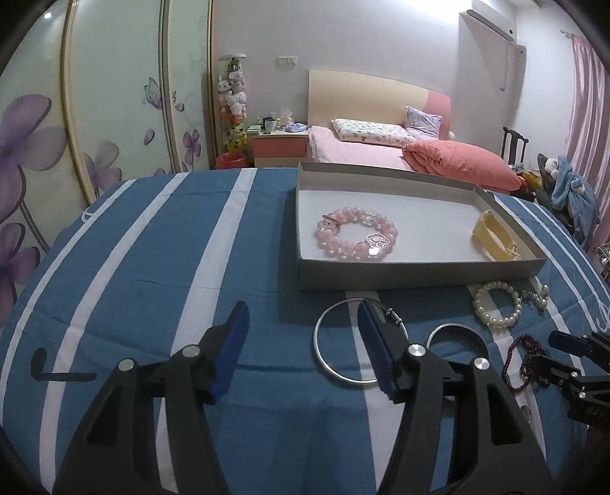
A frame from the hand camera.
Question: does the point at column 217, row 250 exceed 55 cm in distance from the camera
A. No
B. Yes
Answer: A

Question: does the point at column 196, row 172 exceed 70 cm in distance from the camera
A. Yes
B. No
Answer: B

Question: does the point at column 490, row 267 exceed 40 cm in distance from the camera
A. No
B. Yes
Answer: A

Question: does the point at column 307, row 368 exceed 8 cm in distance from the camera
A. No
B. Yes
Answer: B

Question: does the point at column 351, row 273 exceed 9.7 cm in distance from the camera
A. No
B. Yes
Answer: B

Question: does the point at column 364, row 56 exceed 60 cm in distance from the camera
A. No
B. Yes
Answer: B

